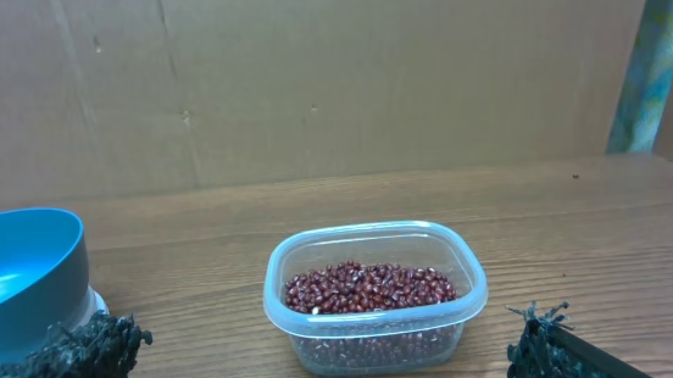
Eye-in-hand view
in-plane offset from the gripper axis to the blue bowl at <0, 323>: 0.21 metres left, 0.11 metres down.
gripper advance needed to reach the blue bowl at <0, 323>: 0.12 metres.
